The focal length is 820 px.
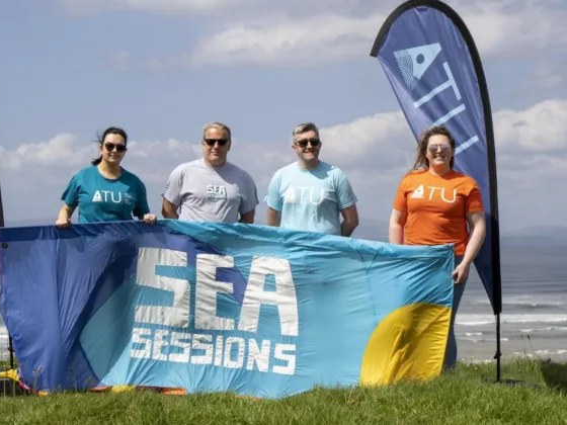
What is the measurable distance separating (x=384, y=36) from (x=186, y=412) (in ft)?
13.9

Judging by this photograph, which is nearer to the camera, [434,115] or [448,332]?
[448,332]

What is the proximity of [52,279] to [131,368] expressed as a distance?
0.99 meters

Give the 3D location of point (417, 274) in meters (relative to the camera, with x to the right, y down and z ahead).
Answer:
(1.05, 0.49, 6.48)

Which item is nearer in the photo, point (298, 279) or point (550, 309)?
point (298, 279)

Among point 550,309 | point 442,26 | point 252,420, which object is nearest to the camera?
point 252,420

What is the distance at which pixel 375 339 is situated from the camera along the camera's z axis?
6416mm

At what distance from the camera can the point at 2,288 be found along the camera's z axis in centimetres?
681

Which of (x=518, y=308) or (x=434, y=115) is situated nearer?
(x=434, y=115)

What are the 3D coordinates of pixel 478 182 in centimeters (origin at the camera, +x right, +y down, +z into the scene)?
(179, -27, 760)

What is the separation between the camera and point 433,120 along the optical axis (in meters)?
7.79

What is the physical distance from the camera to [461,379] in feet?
21.0

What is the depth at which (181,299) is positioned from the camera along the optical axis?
21.8 feet

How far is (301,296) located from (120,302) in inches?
58.5

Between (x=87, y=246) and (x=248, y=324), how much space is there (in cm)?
147

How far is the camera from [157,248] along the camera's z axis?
668 centimetres

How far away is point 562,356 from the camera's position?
18.0 metres

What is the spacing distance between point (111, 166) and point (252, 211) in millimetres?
1231

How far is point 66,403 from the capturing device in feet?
18.7

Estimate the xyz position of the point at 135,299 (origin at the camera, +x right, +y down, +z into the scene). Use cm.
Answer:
(-122, 71, 668)

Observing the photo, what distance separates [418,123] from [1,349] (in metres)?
12.1

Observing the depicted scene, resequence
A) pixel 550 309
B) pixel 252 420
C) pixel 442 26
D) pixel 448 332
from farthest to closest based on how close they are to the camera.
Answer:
pixel 550 309 > pixel 442 26 > pixel 448 332 > pixel 252 420

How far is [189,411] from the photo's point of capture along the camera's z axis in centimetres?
553
